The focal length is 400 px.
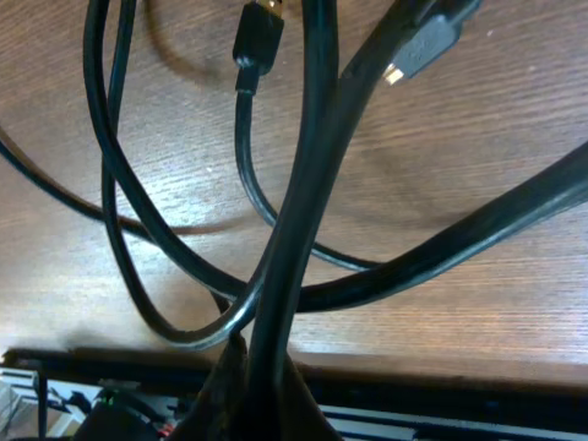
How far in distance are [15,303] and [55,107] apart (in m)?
0.241

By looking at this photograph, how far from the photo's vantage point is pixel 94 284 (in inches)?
11.43

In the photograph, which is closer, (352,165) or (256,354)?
(256,354)

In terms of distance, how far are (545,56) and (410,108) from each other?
0.044 meters

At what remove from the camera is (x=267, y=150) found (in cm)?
18.3

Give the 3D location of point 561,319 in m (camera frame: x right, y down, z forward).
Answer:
(0.121, 0.045, 0.190)

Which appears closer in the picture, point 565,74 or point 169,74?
point 565,74

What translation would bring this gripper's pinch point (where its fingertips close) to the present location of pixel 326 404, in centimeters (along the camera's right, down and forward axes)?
(2.8, 8.2, 15.8)

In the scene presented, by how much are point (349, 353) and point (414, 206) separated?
0.112 meters

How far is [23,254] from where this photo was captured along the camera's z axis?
297mm

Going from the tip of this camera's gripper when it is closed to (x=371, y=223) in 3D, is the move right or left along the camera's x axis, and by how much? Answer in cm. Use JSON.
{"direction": "right", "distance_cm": 4.4}

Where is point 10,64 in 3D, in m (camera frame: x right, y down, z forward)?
(-0.151, -0.083, 0.198)

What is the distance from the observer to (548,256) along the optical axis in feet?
0.572

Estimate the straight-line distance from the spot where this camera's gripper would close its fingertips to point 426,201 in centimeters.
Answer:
11.2

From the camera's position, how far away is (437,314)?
20.9 cm

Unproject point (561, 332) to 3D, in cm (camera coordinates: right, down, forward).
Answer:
(12.3, 5.2, 19.4)

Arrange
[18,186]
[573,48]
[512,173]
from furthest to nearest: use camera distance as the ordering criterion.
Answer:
[18,186], [512,173], [573,48]

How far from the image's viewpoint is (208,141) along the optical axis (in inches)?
7.45

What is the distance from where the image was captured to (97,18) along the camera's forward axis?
15.8cm

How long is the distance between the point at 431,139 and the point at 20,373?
0.449 meters

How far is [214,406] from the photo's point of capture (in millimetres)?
63

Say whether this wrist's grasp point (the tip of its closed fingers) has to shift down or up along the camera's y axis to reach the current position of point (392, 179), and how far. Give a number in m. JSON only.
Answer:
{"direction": "up", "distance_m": 0.052}

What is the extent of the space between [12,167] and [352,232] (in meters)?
0.213

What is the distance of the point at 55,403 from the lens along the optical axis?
375 mm

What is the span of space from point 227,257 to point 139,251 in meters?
0.065

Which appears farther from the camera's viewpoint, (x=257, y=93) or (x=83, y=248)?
(x=83, y=248)

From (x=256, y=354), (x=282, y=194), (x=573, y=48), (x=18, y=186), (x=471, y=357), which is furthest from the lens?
(x=18, y=186)
